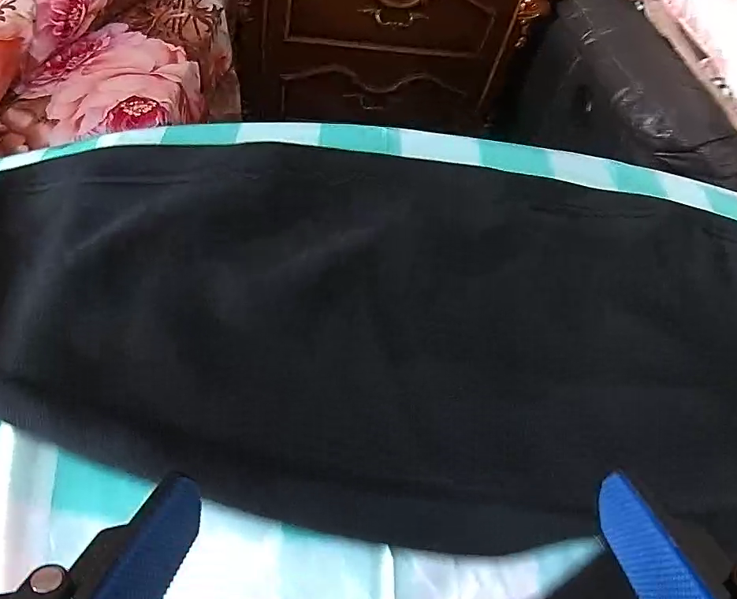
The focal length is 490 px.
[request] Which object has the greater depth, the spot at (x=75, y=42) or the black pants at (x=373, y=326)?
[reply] The spot at (x=75, y=42) sits farther back.
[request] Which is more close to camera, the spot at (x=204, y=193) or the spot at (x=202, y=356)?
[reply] Closer: the spot at (x=202, y=356)
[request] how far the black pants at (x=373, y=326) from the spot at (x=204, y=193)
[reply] 129 millimeters or so.
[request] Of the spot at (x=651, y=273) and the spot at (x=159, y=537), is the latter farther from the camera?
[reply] no
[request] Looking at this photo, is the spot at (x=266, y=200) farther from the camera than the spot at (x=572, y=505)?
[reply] yes
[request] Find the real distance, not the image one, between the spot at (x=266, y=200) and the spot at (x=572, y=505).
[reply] Roughly 225 millimeters.
